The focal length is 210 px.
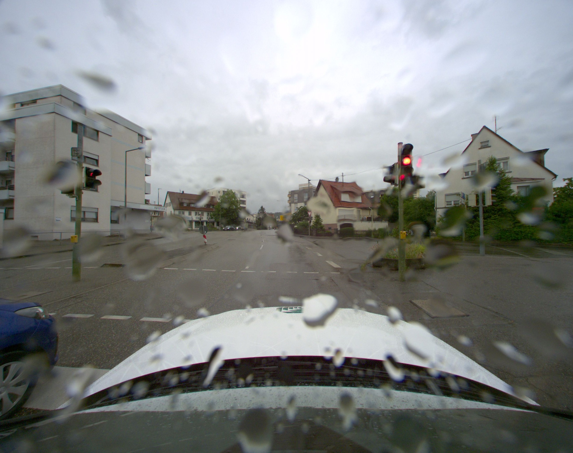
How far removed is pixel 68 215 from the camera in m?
20.9

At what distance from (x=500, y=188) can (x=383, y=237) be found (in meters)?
18.1

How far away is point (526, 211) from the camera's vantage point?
17.2 m

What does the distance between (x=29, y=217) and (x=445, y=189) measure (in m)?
41.8

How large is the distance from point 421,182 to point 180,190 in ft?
271

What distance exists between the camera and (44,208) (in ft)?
66.2

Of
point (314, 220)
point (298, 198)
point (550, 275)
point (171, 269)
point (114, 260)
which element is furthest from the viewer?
point (298, 198)

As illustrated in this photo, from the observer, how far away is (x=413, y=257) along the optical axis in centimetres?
676

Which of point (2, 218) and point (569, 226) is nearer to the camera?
point (2, 218)

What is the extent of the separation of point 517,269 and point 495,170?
58.3 ft

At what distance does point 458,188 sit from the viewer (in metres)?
22.3

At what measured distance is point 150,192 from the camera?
32.4 m

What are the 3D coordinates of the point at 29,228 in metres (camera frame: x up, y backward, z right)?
(-0.30, -20.55, -25.03)

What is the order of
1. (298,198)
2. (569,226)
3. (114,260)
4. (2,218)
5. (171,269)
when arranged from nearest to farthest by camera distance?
(171,269)
(114,260)
(2,218)
(569,226)
(298,198)

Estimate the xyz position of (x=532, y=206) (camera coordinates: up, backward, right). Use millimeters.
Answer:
(1431, -16882, 19062)

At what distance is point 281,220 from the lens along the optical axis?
62702 mm

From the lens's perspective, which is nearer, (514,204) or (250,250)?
(250,250)

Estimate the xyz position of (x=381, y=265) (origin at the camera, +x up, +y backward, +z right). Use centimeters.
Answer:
(-130, -701, 299)

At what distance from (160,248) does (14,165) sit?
21054 millimetres

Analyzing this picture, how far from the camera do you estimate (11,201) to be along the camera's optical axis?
21827 millimetres

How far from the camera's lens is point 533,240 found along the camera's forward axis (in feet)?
55.2

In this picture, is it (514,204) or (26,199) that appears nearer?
(514,204)

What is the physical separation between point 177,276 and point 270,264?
3321mm
